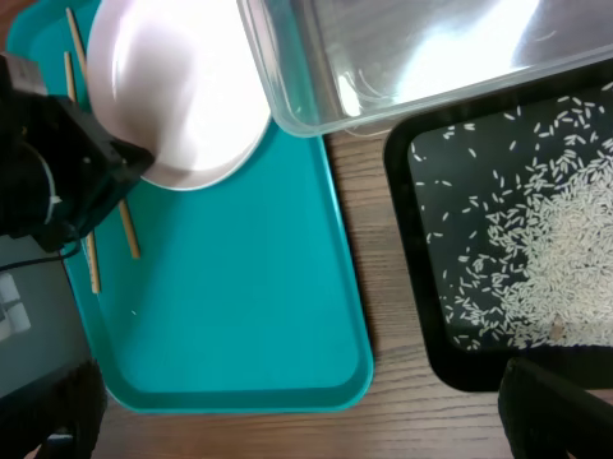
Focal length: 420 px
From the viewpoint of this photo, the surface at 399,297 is 0.322 m away.
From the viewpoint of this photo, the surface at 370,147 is 0.308 m away.
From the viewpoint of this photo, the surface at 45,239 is 0.292 m away.
